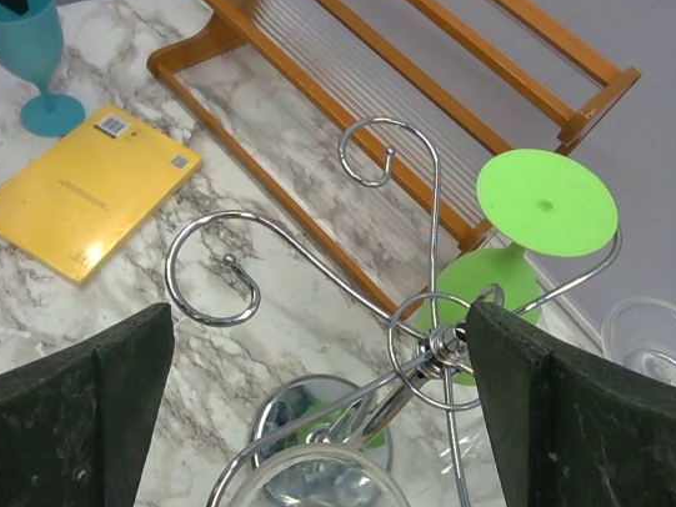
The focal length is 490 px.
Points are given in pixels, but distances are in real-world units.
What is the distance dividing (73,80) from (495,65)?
56.2 cm

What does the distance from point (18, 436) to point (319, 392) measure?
454 millimetres

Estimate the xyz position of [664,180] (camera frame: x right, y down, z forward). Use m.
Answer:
(0.337, -0.076, 0.499)

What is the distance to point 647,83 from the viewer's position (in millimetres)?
472

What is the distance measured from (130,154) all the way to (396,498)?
1.820 feet

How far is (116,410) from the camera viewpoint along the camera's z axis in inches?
4.32

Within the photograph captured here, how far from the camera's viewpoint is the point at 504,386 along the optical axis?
11.8cm

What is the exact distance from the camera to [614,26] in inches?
18.62

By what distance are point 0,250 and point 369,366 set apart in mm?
420

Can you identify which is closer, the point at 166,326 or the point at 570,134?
the point at 166,326

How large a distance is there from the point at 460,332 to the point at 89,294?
44.9 centimetres

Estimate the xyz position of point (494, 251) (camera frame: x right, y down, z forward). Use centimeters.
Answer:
(10.1, -0.1, 31.6)

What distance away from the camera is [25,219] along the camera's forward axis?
53.8 cm

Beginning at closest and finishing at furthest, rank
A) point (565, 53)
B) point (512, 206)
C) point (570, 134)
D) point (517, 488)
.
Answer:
point (517, 488) < point (512, 206) < point (570, 134) < point (565, 53)

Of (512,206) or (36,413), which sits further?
(512,206)

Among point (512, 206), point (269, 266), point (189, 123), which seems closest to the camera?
point (512, 206)

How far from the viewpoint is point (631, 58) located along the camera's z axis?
1.553 feet

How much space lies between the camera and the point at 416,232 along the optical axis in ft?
2.157

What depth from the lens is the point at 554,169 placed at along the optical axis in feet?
0.899

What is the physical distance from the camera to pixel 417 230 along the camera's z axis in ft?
2.166

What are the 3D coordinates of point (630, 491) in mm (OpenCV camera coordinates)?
(41, 33, 68)

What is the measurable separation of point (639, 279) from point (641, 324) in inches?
15.42

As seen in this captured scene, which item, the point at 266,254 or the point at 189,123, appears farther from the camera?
the point at 189,123
